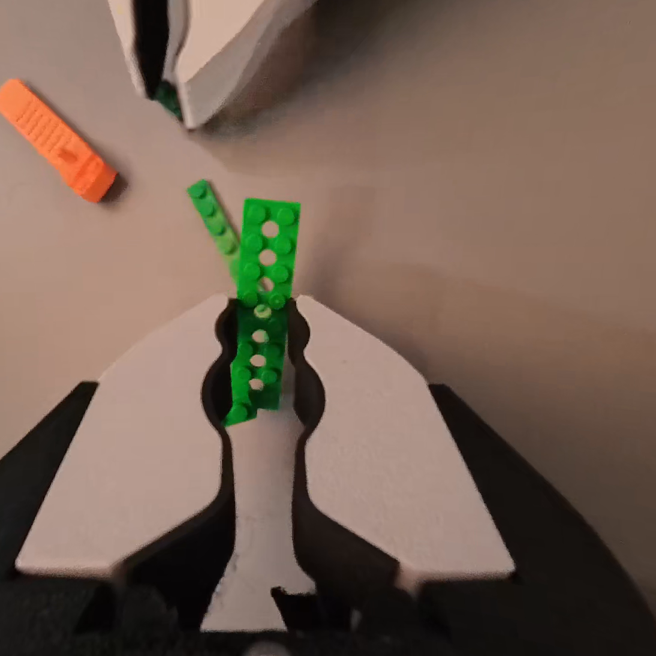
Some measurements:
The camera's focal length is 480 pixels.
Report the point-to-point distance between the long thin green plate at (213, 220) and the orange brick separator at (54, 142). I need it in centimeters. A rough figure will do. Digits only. 8
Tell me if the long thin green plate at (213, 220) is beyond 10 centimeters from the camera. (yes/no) yes
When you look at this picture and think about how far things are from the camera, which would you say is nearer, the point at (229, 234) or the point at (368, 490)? point at (368, 490)
